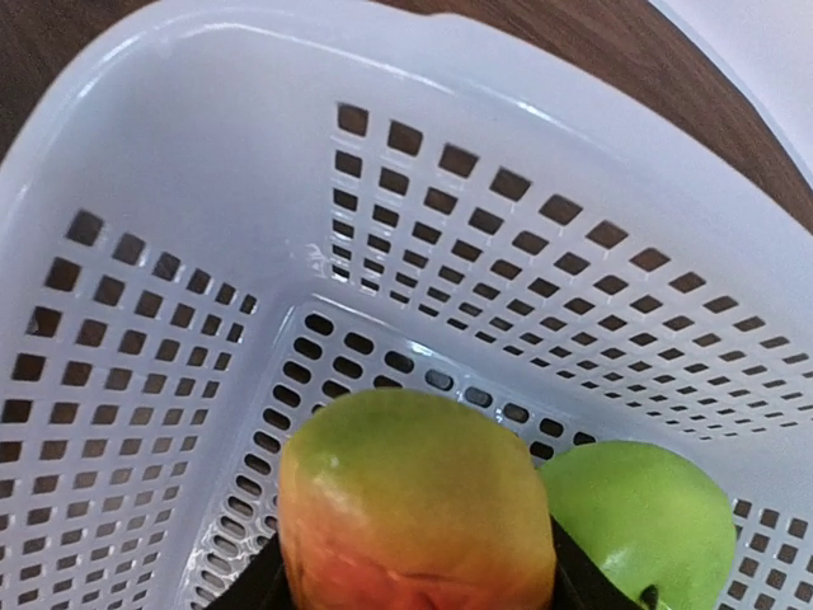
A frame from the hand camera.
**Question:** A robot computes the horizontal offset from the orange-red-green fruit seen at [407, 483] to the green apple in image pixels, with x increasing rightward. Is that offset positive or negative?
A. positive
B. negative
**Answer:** A

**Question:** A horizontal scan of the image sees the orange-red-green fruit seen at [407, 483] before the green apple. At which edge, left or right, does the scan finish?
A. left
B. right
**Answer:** B

